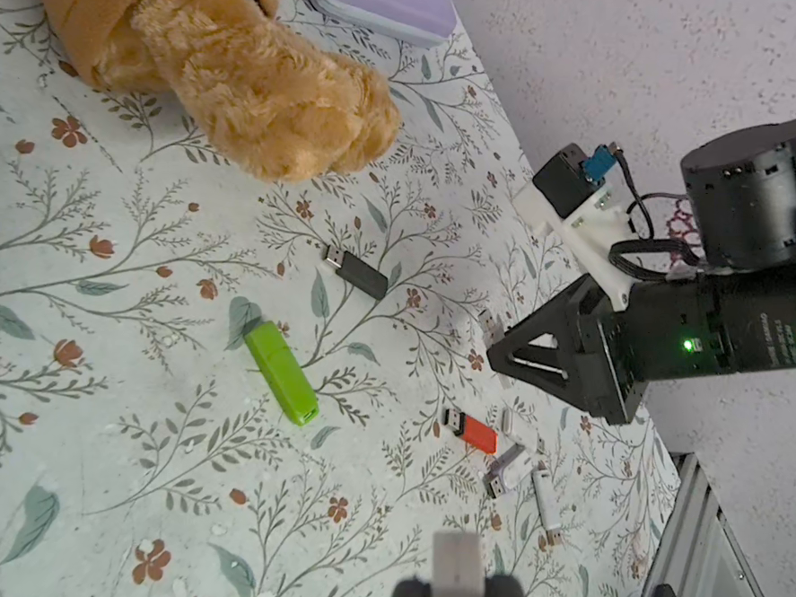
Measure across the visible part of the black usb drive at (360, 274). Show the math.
Real span ≈ 5.1 cm
Opposite edges: (325, 251), (386, 292)
Apparent span = √((386 − 325)² + (292 − 251)²) = 73 px
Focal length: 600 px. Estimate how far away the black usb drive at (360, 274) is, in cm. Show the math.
Depth = focal length × real span / apparent span = 600 × 5.1 / 73 = 41.9 cm
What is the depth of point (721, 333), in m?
0.33
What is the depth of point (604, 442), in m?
0.62
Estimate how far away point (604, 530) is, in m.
0.56
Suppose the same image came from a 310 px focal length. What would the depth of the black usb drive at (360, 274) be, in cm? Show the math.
Depth = focal length × real span / apparent span = 310 × 5.1 / 73 = 21.7 cm
